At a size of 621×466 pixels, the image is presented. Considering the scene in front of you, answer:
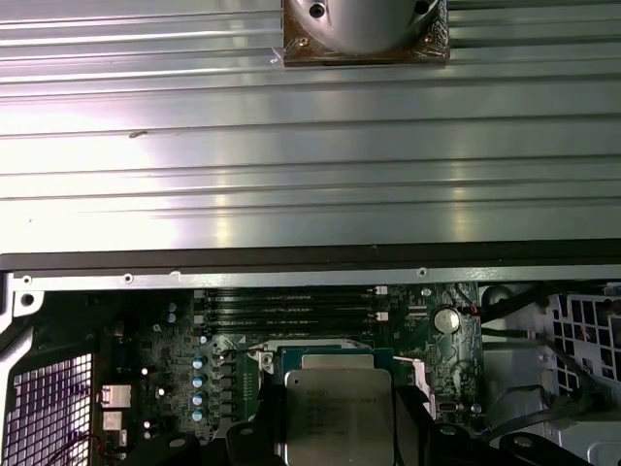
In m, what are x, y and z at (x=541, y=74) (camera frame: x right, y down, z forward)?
(0.224, -0.158, 0.366)

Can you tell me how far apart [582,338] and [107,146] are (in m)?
0.447

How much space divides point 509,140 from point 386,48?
14.5 centimetres

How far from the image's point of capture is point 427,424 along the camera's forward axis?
11.4 cm

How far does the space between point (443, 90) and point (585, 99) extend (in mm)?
133

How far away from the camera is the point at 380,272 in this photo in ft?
0.580

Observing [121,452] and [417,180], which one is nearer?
[121,452]

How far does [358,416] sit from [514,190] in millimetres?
296

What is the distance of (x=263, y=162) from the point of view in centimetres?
36.9

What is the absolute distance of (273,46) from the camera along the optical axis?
38.1 centimetres

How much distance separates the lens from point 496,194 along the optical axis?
358 mm

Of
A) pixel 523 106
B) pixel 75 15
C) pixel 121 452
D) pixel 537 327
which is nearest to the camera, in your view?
pixel 121 452

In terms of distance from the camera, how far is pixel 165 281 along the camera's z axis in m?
0.180

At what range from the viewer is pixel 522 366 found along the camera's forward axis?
326 mm

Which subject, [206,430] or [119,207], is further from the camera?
[119,207]

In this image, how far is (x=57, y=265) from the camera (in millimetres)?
181

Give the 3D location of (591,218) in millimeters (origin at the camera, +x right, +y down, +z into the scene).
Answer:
(261, -18, 351)

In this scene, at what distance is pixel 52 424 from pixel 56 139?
272 mm

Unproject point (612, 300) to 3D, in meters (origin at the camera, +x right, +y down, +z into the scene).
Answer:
(0.203, 0.041, 0.254)

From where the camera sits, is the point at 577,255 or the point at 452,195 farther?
the point at 452,195

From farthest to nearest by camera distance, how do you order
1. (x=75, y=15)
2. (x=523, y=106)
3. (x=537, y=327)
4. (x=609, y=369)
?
(x=75, y=15), (x=523, y=106), (x=537, y=327), (x=609, y=369)

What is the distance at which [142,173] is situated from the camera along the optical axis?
373 millimetres

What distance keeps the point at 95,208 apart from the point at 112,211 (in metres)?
0.017
